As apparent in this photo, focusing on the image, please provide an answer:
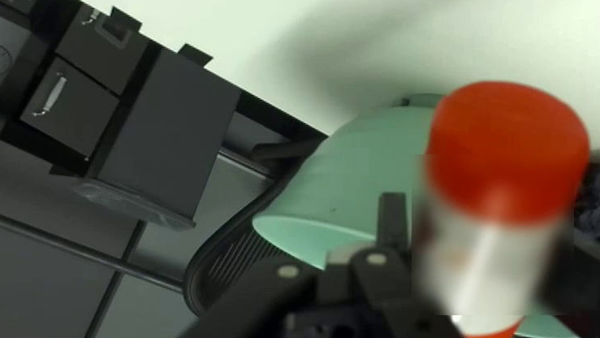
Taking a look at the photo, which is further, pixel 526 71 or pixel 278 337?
pixel 526 71

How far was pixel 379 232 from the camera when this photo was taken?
0.140 m

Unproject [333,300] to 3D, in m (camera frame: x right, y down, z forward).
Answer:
(0.007, 0.026, 0.120)

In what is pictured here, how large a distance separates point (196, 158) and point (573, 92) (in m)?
1.947

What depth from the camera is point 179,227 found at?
7.460ft

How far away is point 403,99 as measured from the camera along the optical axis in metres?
0.317

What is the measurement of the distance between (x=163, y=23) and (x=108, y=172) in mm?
1701

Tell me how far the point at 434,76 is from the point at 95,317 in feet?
7.678

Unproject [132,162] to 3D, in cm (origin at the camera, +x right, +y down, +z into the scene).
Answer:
(-54.4, -2.1, 199.9)

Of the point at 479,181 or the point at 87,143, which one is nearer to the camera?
the point at 479,181

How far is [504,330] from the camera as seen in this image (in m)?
0.146

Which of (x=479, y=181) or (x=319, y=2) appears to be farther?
(x=319, y=2)

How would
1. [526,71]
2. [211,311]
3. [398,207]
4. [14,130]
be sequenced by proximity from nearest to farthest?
1. [211,311]
2. [398,207]
3. [526,71]
4. [14,130]

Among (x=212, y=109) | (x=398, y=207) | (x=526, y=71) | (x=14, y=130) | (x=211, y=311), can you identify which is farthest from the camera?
(x=212, y=109)

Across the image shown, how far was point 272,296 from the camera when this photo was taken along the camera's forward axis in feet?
0.369

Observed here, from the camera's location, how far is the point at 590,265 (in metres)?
0.125

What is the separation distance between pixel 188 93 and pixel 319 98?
180.2 centimetres

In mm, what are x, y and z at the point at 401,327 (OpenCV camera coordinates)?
(16, 26, 96)

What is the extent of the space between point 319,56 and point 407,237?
0.179 m

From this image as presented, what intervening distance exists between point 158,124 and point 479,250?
6.530ft

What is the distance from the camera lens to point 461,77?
27.2 cm

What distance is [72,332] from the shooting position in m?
2.326

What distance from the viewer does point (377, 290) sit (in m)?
0.113
